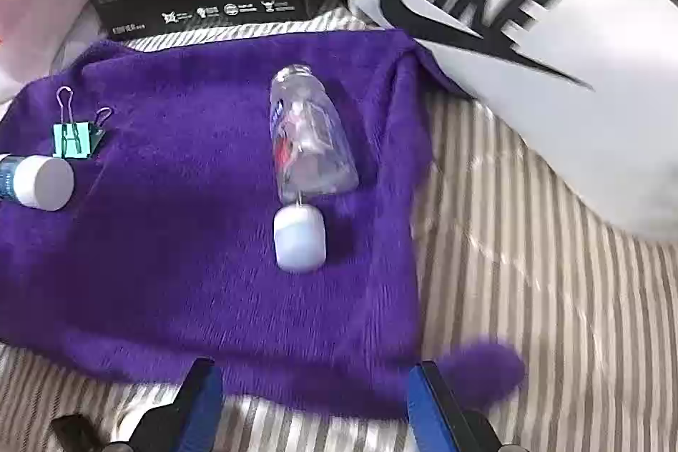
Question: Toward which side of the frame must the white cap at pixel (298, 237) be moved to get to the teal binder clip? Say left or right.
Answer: left

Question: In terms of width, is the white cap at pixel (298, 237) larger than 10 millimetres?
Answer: Yep

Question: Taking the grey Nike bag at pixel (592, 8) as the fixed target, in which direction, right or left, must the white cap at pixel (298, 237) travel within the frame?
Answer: right

